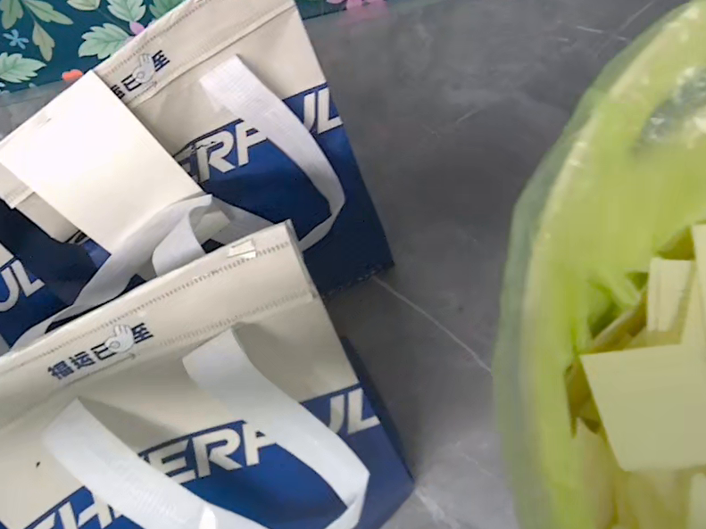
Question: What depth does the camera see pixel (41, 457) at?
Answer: 270 millimeters.

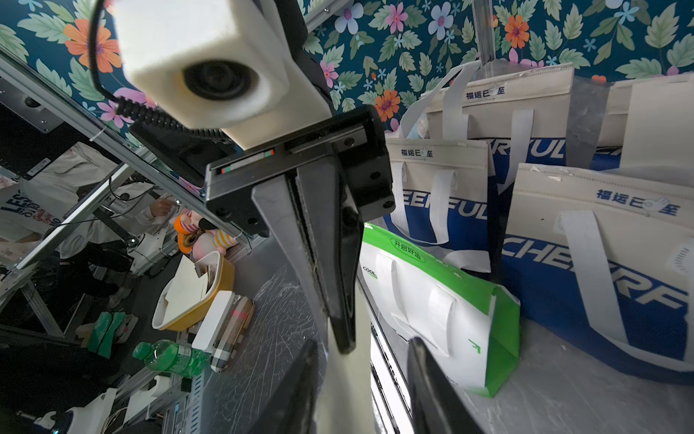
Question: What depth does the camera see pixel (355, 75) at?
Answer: 711 millimeters.

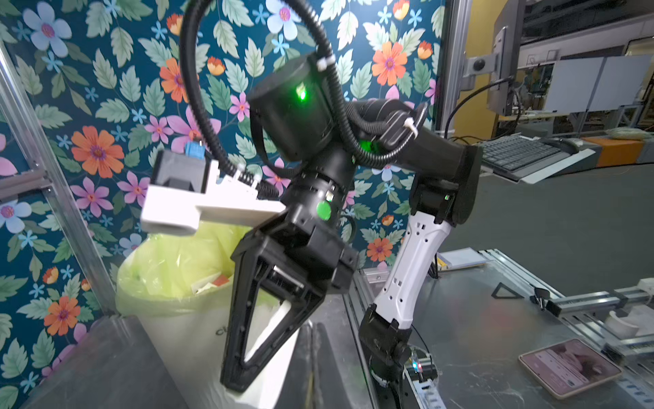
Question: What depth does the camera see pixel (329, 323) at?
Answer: 616 millimeters.

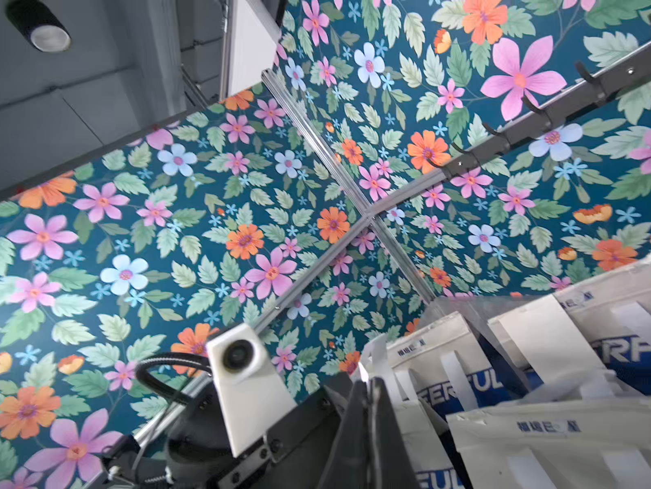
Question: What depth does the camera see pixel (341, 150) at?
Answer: 882 millimeters.

